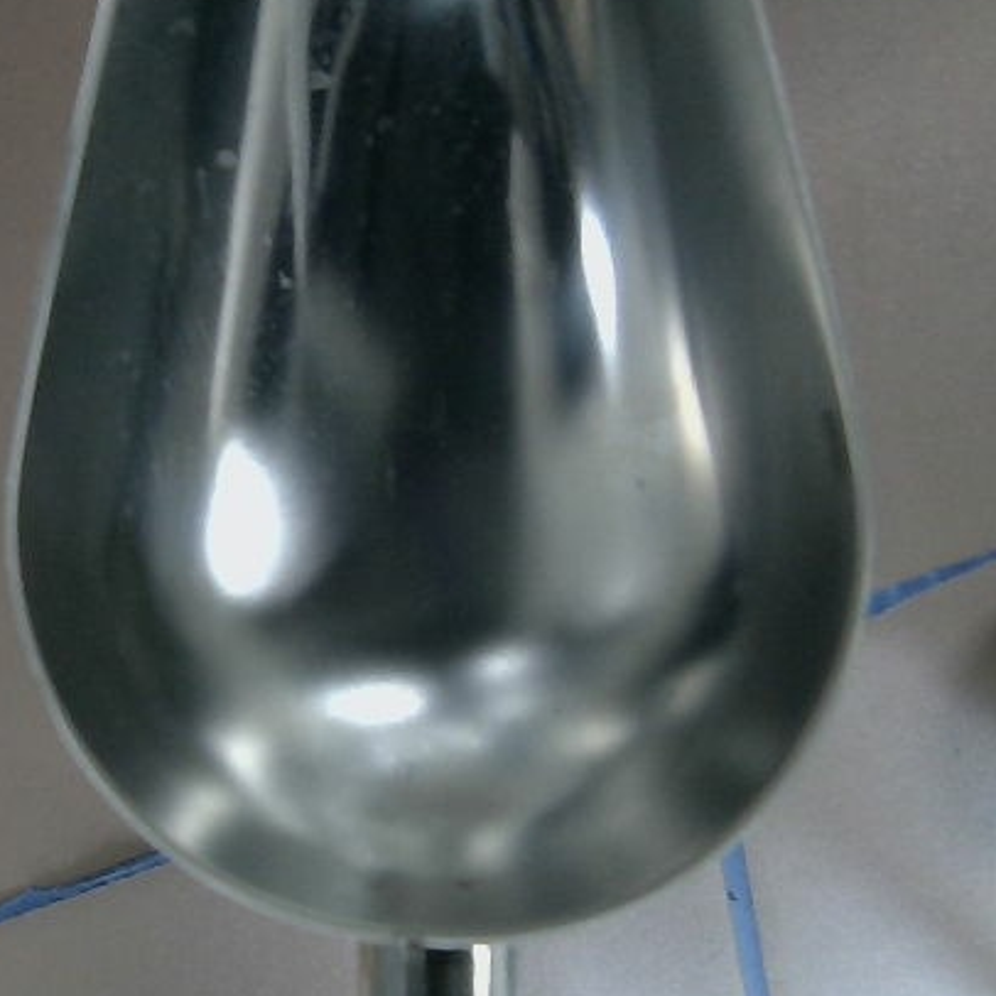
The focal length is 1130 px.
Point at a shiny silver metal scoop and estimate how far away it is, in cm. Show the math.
Position in the image: (437, 536)
Edges: (20, 464), (850, 464)
Size in pixels = 850 − 20 = 830 px
True size ≈ 10.4 cm
Depth = focal length × true size ÷ size in pixels = 1130 × 10.4 ÷ 830 = 14.2 cm
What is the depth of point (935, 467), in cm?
40.8
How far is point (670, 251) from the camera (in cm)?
14.1
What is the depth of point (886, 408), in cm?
39.5
